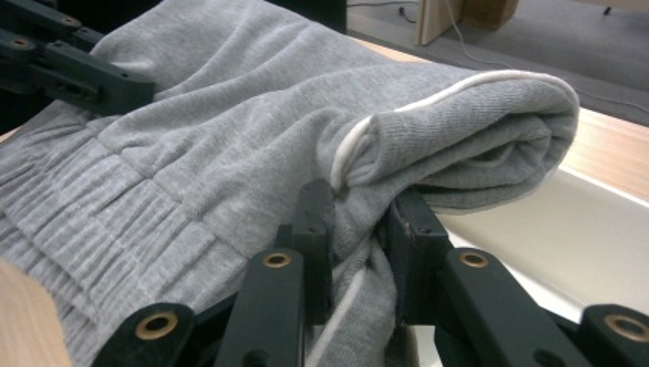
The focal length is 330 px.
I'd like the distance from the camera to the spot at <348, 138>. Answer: ~8.9 cm
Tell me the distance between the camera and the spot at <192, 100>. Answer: ~14.7 cm
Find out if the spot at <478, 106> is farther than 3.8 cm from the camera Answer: yes
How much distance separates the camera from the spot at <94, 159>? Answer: ~13.4 cm
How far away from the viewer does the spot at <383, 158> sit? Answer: ~8.3 cm
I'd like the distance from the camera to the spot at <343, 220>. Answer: ~8.8 cm
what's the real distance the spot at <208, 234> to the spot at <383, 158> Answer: ~5.5 cm
